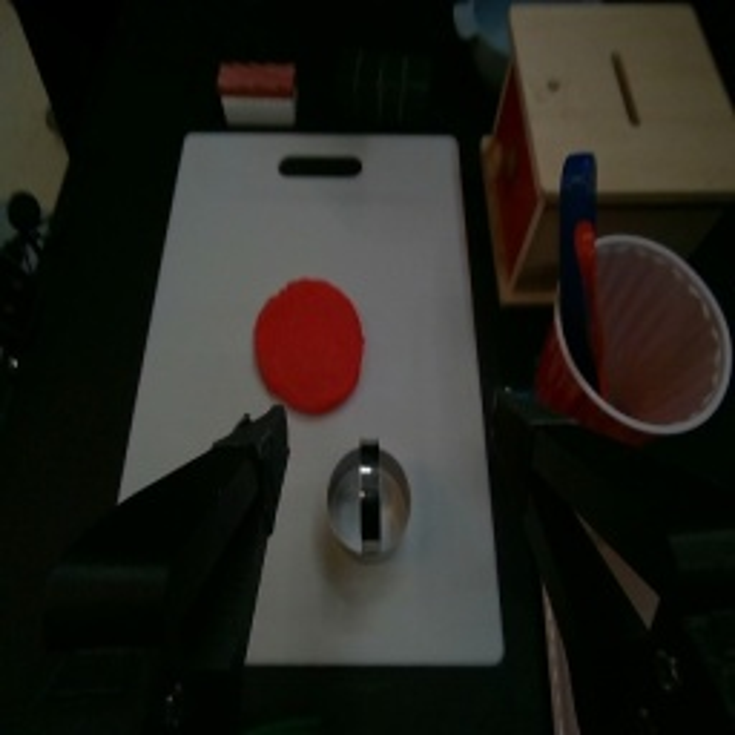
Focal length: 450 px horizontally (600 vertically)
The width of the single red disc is 8.6 cm.
